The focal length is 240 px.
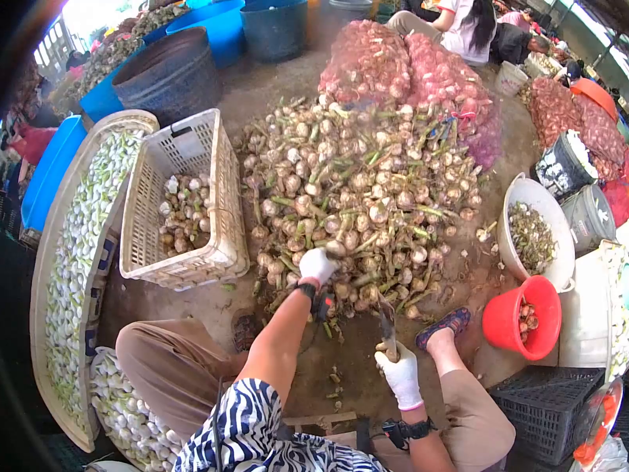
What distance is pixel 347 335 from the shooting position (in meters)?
0.730

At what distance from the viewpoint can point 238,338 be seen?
2.301 feet

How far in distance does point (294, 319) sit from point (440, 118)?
81.7 cm

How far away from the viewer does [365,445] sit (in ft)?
1.278

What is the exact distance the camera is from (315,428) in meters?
0.583

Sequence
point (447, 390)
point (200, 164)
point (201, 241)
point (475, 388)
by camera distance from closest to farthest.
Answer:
point (475, 388)
point (447, 390)
point (201, 241)
point (200, 164)

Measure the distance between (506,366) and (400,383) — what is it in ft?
2.418

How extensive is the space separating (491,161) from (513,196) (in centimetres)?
20.5

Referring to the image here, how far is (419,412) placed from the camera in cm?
32.9

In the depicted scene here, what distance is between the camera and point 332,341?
722 millimetres

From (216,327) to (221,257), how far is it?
0.310 meters

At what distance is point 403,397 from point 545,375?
0.754 metres

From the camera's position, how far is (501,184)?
936 millimetres

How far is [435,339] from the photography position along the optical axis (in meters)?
0.634

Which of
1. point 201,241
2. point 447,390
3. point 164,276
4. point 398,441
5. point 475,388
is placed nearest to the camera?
point 398,441

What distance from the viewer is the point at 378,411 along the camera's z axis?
2.114 feet

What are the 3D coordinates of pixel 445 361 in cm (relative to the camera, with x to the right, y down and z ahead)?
(37.5, 37.5, 56.1)

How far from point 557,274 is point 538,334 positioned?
0.316m

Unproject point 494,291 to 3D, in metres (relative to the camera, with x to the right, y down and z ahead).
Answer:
(0.733, 0.229, 0.766)

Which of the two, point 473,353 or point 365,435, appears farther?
point 473,353

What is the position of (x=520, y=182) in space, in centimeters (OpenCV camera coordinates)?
(98.3, -28.0, 82.7)

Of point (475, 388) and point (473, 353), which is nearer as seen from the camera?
point (475, 388)

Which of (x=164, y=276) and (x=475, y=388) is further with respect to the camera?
(x=164, y=276)
